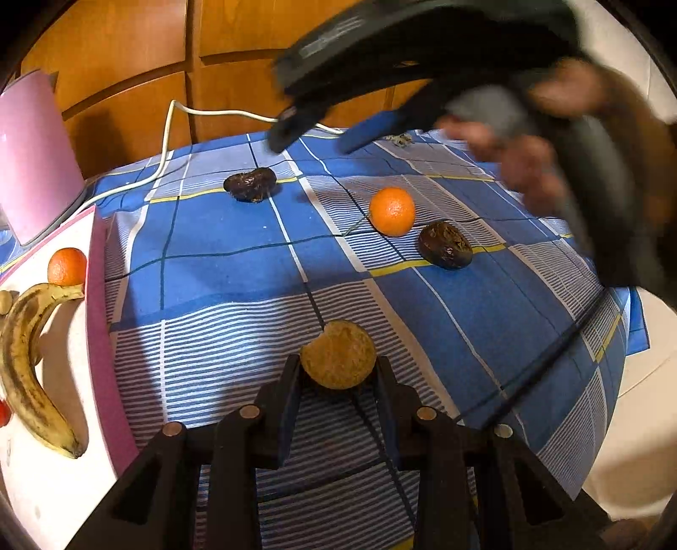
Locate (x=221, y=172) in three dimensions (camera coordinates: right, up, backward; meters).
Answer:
(-0.137, 0.146, -0.265)

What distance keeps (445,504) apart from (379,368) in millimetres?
68

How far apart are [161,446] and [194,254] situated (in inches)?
5.83

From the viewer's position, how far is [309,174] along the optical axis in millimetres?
272

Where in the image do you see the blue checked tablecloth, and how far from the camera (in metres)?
(236, 254), 0.175 metres

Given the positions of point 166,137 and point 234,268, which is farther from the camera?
point 166,137

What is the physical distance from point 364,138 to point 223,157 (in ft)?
0.763

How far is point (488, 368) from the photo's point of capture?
131 mm

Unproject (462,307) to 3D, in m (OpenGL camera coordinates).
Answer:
(0.086, -0.009, -0.163)

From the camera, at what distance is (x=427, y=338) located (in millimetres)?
144

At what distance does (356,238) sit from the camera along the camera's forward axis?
0.204 metres

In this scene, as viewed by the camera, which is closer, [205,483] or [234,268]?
[205,483]

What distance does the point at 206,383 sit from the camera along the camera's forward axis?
4.35 inches

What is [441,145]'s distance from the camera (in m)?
0.457

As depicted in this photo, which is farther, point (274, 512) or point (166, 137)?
point (166, 137)

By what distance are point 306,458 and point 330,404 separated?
0.028m

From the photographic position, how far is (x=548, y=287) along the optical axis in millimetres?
190

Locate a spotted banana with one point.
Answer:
(25, 359)

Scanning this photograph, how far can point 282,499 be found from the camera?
80 mm

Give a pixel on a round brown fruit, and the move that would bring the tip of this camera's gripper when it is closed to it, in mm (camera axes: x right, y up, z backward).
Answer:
(339,354), offset (1, 10, 24)
